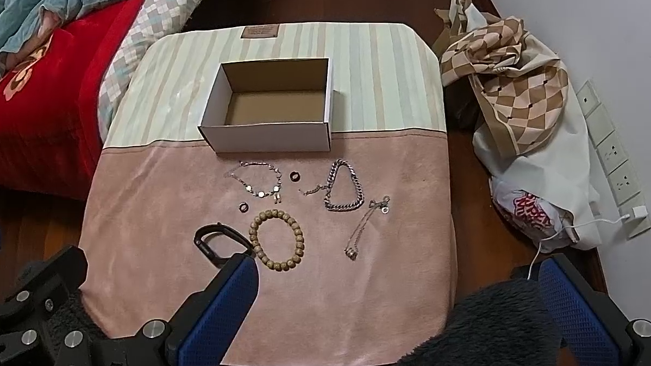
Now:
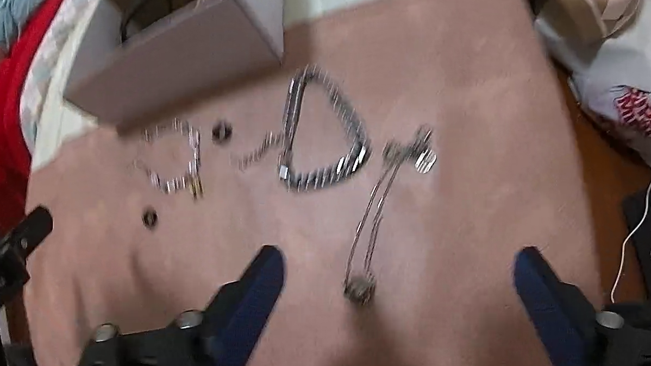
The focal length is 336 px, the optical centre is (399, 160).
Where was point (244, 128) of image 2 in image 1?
[307, 178]
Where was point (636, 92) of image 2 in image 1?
[530, 195]
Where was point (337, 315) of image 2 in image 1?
[340, 261]
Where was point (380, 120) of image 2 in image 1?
[370, 189]
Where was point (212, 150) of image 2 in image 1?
[287, 183]
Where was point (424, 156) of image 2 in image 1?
[385, 207]
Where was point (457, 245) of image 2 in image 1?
[392, 243]
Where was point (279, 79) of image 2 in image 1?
[327, 159]
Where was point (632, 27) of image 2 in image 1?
[543, 149]
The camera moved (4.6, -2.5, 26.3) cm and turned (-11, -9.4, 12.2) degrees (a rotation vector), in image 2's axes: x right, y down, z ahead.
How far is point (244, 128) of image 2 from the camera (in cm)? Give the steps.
In image 1: (307, 178)
Lens distortion: too large to triangulate
Depth ≈ 19.6 cm
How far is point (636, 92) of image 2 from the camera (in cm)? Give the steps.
In image 1: (530, 195)
Lens distortion: too large to triangulate
Depth ≈ 45.4 cm
